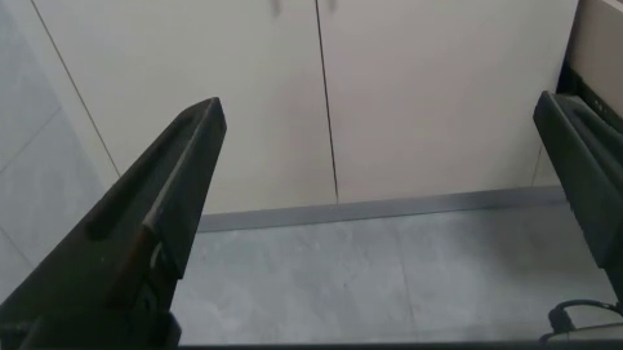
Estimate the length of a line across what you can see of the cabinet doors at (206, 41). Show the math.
Physical size: about 39.1 cm
Edges: (61, 57), (318, 30)
Size in pixels = sqrt((318 - 61)^2 + (57 - 30)^2) = 258 px
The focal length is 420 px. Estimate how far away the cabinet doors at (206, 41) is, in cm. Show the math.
Distance from the camera = focal length * physical size / size in pixels = 420 * 39.1 / 258 = 63.7 cm
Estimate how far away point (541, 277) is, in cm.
86.0
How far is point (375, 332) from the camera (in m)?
0.788
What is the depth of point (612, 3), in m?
0.618
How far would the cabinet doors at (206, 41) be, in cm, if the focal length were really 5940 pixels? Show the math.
Distance from the camera = focal length * physical size / size in pixels = 5940 * 39.1 / 258 = 900.2 cm
